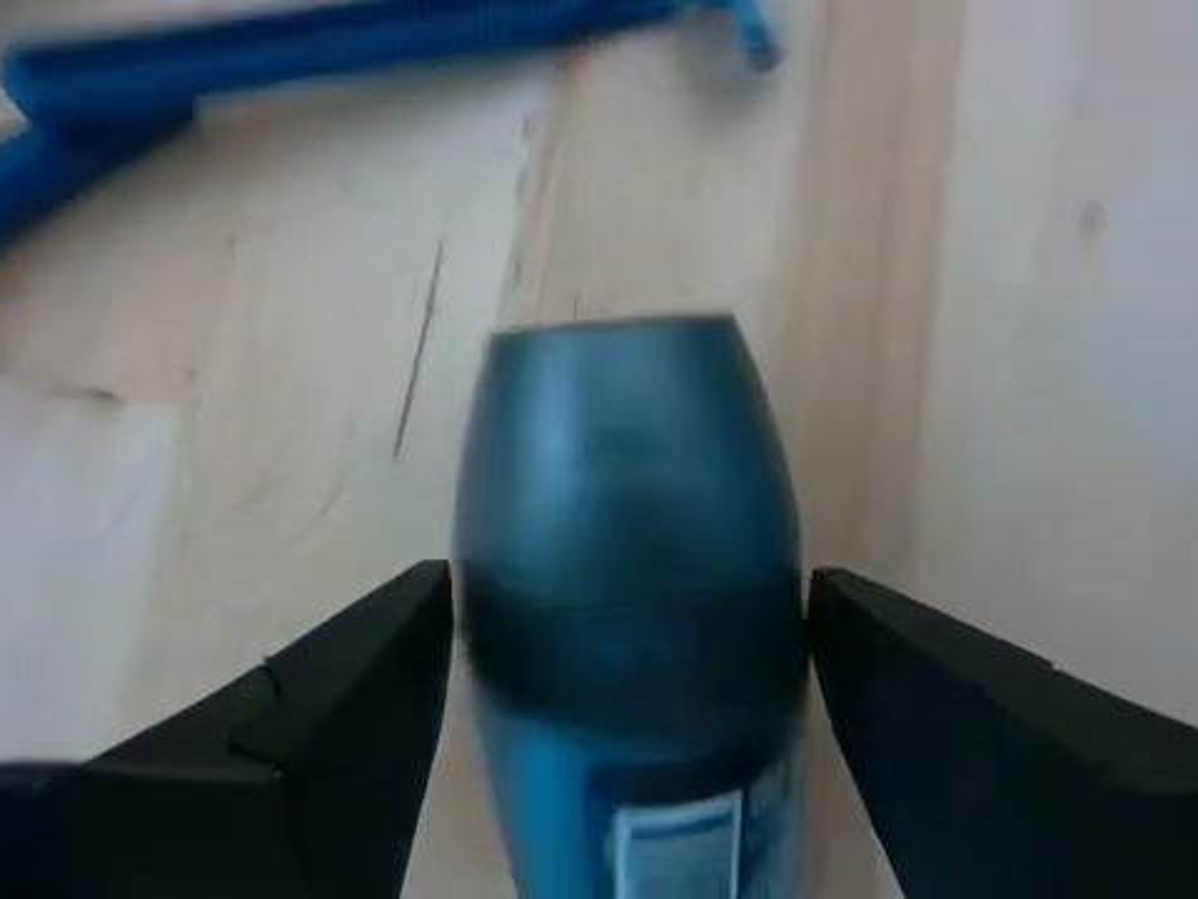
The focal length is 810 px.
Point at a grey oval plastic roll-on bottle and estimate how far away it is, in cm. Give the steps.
Position in the image: (627, 508)
Endpoints: (464, 622), (800, 602)
Span in pixels = sqrt((800 - 464)^2 + (622 - 602)^2) = 337 px
Actual span: about 4.1 cm
Distance = focal length * actual span / span in pixels = 810 * 4.1 / 337 = 9.9 cm
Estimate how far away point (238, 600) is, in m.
0.13
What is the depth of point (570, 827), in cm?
9.2
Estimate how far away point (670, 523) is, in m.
0.09
